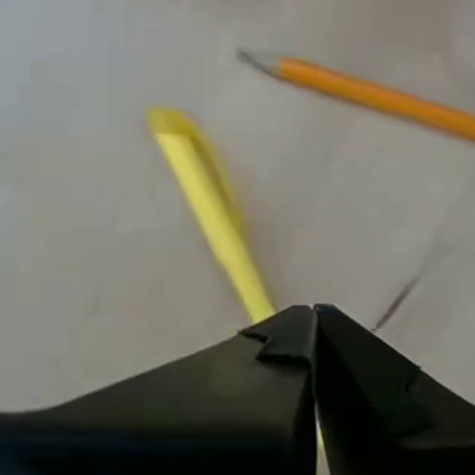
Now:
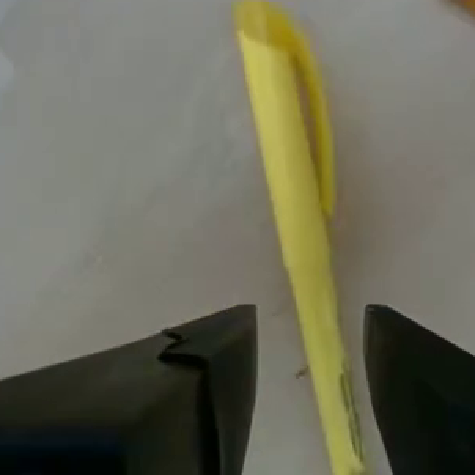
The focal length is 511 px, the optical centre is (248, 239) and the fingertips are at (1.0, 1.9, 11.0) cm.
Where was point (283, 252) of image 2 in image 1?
[215, 256]
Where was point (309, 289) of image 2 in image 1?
[239, 275]
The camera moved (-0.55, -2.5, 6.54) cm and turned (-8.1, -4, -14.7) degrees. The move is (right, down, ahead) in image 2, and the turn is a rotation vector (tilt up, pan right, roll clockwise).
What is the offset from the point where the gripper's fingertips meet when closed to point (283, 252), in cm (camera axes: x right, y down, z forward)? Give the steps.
In image 1: (215, 256)
Lens distortion: small
With the camera's turn undone = (215, 256) rotated by (8.1, 4, 14.7) degrees = (256, 180)
Parallax in y = 180 - 252 = -72 px
Pixels from centre = 180 - 239 = -59 px
Depth = (focal length · move down - pixels from centre · move ahead) / parallax = (511 · (-2.5) - (-59) · 6.54) / (-72) = (-1277.5 - (-385.86)) / (-72) = -891.64 / (-72) = 12.4 cm
Right of the camera = (x - centre x) · depth / focal length = (283 - 248) · 12.4 / 511 = 0.8 cm
Down from the camera = (y - centre y) · depth / focal length = (252 - 239) · 12.4 / 511 = 0.3 cm
Offset = (right, down, depth) - fingertips = (0.8, 0.3, 12.4) - (1.0, 1.9, 11.0) = (-0.2, -1.6, 1.4) cm
Between the fingers? no
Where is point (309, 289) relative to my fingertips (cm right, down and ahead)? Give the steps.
In image 1: (239, 275)
Lens distortion: small
With the camera's turn undone = (239, 275) rotated by (8.1, 4, 14.7) degrees = (275, 205)
Parallax in y = 205 - 289 = -84 px
Pixels from centre = 205 - 239 = -34 px
Depth = (focal length · move down - pixels from centre · move ahead) / parallax = (511 · (-2.5) - (-34) · 6.54) / (-84) = (-1277.5 - (-222.36)) / (-84) = -1055.14 / (-84) = 12.6 cm
Right of the camera = (x - centre x) · depth / focal length = (309 - 248) · 12.6 / 511 = 1.5 cm
Down from the camera = (y - centre y) · depth / focal length = (289 - 239) · 12.6 / 511 = 1.2 cm
Offset = (right, down, depth) - fingertips = (1.5, 1.2, 12.6) - (1.0, 1.9, 11.0) = (0.5, -0.7, 1.6) cm
Between the fingers? no
